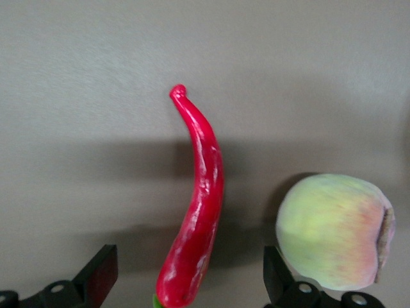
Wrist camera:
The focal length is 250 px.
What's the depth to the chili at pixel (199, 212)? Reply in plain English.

Maybe 6.6 inches.

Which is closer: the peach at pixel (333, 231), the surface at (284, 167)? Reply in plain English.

That's the peach at pixel (333, 231).

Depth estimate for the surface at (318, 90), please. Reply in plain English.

Depth: 8.1 inches.

